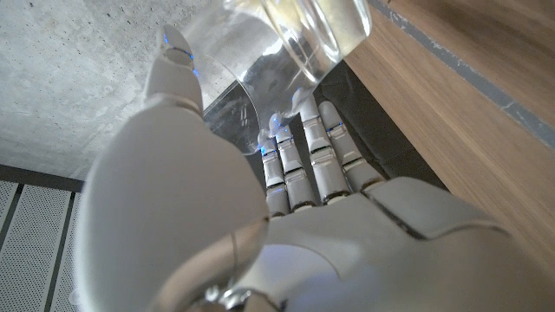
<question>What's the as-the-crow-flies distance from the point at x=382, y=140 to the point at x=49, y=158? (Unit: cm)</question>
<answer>About 155.9 cm.</answer>
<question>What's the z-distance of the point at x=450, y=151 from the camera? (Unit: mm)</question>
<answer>About 315 mm.</answer>
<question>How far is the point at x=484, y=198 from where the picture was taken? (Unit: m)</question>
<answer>About 0.292 m.</answer>
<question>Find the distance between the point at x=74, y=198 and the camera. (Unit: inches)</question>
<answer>About 45.4 in.</answer>
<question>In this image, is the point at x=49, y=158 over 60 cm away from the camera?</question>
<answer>Yes.</answer>
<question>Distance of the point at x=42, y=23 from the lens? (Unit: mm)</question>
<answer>About 634 mm.</answer>
